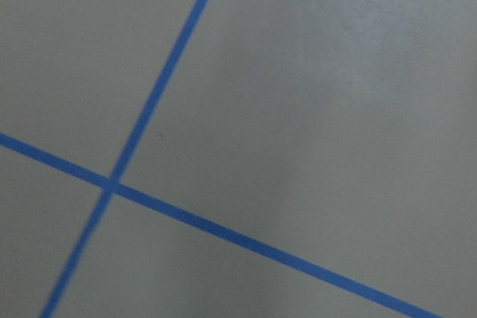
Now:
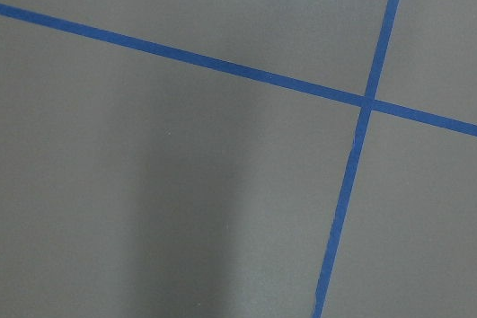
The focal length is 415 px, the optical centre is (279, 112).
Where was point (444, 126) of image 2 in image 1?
out of view
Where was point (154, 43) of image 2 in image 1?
[336, 273]
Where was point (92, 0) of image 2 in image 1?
[275, 217]
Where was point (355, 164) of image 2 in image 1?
out of view
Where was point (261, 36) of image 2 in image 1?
[452, 278]
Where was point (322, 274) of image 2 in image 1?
out of view
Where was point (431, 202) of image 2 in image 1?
out of view
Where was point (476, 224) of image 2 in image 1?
out of view
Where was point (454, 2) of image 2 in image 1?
out of view
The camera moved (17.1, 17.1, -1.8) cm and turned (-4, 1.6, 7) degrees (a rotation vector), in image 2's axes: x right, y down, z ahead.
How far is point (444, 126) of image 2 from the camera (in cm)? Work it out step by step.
In image 1: out of view, so can't triangulate
Estimated depth ≈ 39.0 cm
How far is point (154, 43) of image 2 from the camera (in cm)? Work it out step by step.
In image 1: (336, 273)
Lens distortion: small
With the camera's turn undone = (336, 273) rotated by (4, -1.6, -7) degrees = (340, 233)
Shift in y = 233 - 43 = 190 px
Pixels from centre = 233 - 112 = 121 px
Depth = (focal length × move down - pixels from centre × move ahead) / shift = (415 × 17.1 - 121 × (-1.8)) / 190 = (7096.5 - (-217.8)) / 190 = 7314.3 / 190 = 38.5 cm
